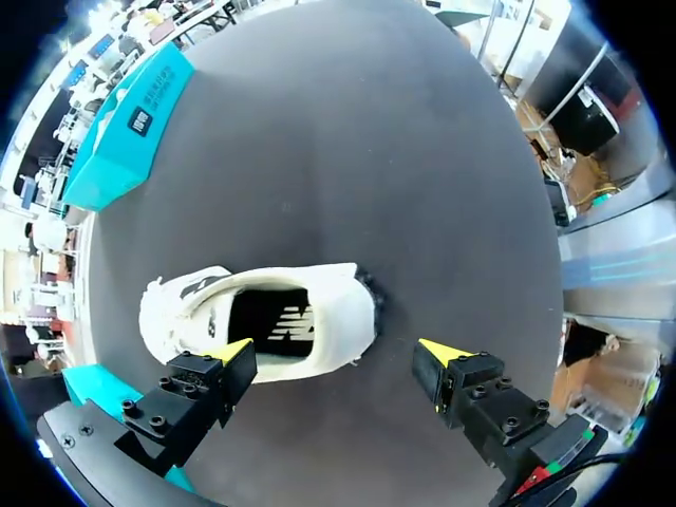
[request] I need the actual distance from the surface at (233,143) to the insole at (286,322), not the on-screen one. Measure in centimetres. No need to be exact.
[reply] ~26 centimetres
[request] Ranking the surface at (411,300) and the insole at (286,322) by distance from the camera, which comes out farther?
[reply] The surface at (411,300)
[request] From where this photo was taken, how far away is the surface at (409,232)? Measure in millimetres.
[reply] ~216 millimetres
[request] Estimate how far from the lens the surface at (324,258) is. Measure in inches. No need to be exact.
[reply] ~9 inches
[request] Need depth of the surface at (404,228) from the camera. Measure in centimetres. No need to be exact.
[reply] ~22 centimetres
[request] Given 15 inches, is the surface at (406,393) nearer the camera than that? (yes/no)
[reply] Yes
